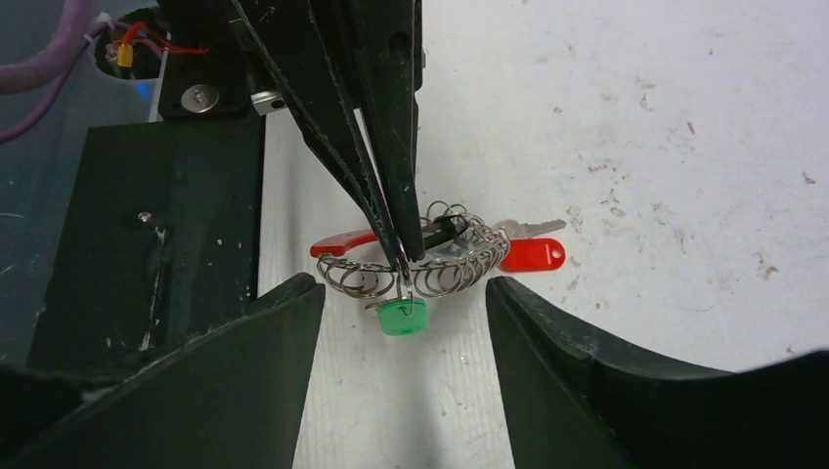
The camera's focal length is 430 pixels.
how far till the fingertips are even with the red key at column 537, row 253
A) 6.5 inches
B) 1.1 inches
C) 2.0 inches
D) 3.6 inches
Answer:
D
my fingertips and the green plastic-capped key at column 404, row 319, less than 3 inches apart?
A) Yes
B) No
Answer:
A
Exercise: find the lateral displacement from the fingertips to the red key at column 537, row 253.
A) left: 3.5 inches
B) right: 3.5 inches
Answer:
B
